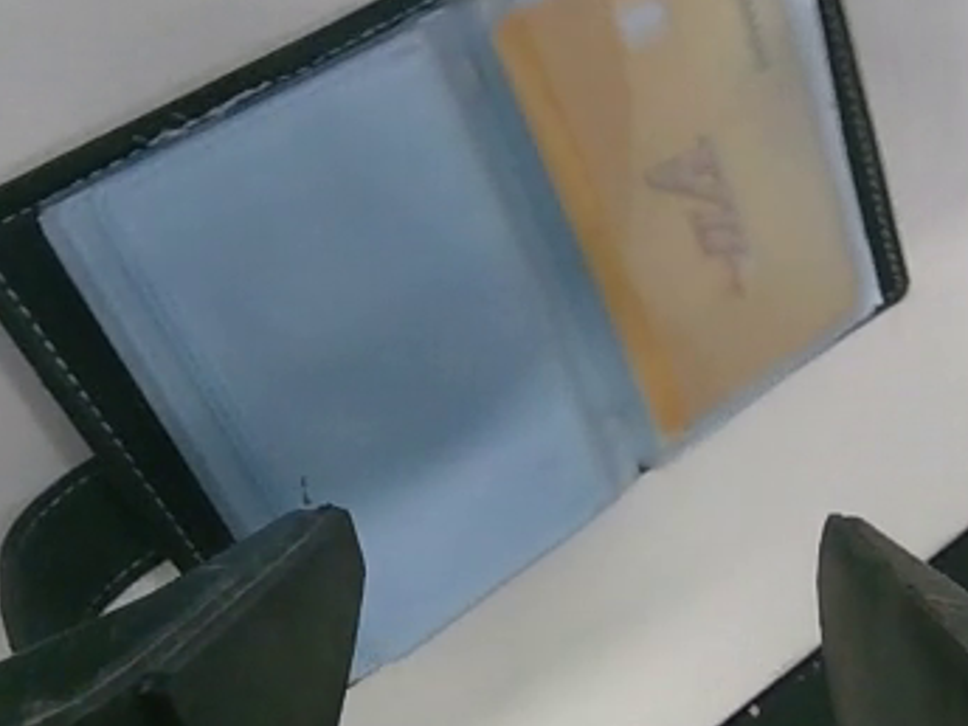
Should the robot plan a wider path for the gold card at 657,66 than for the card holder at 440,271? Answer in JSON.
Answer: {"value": "no"}
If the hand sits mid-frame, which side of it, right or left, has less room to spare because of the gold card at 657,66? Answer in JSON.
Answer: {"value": "right"}
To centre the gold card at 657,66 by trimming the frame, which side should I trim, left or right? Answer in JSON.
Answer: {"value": "left"}
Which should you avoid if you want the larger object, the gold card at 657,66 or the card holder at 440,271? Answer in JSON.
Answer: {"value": "the gold card"}
